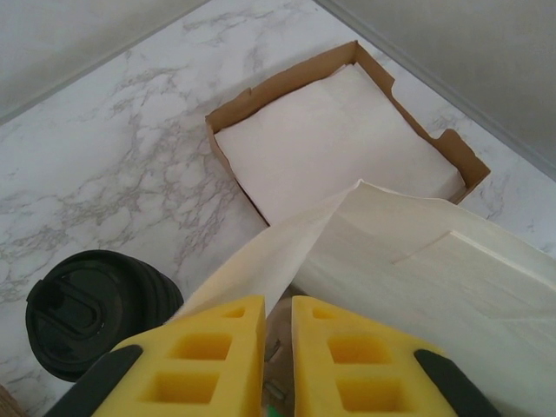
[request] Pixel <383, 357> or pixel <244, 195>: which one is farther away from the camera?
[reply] pixel <244, 195>
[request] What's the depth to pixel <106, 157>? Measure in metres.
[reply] 0.377 meters
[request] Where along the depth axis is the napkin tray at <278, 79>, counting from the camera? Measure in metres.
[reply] 0.365 meters
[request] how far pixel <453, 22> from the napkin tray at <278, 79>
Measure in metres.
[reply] 0.257 meters
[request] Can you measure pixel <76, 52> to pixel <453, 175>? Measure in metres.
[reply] 0.464 meters
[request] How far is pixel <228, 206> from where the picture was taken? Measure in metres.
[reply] 0.363 meters
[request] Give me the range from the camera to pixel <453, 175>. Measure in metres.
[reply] 0.359 meters
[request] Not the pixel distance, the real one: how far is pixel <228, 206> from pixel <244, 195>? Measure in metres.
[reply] 0.021 meters
